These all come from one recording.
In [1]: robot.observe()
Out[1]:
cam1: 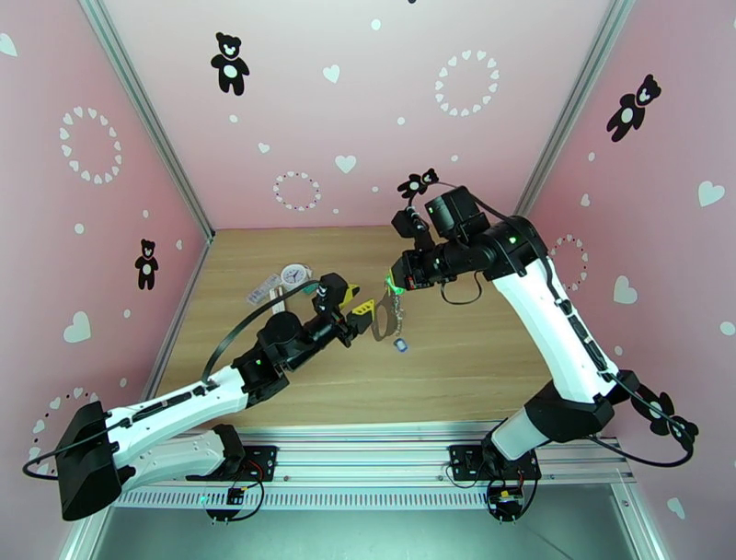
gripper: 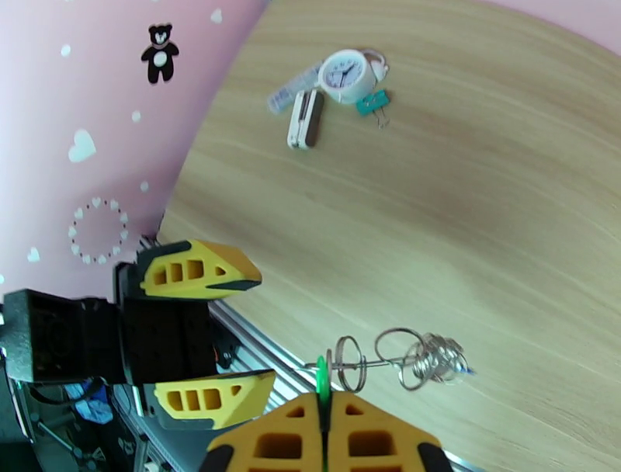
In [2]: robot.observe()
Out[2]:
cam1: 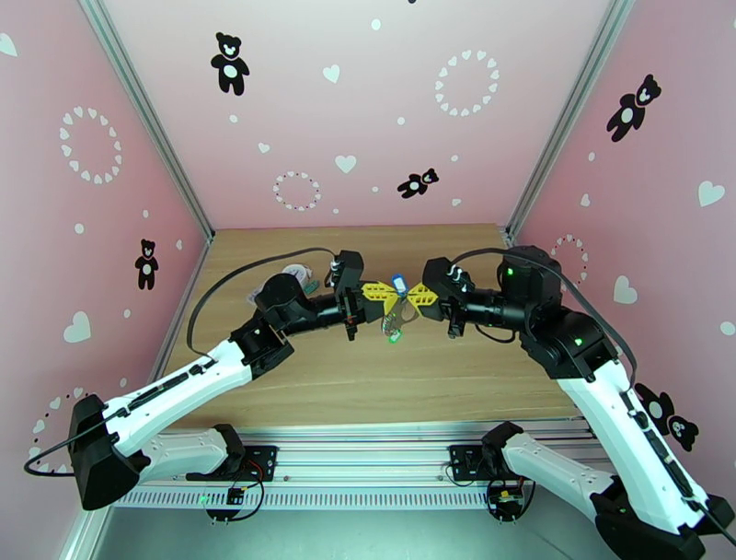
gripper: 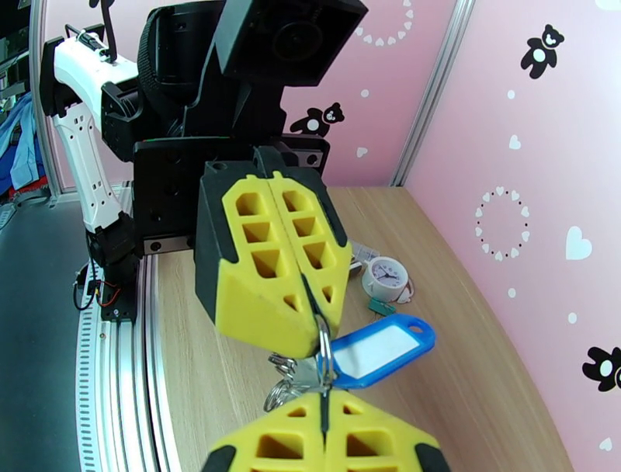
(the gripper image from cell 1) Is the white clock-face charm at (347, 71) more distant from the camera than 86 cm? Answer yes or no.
no
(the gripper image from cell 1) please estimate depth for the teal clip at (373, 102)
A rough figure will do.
46 cm
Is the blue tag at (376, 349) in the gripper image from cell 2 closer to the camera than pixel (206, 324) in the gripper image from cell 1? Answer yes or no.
yes
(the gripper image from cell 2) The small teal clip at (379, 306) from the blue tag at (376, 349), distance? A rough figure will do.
53 cm
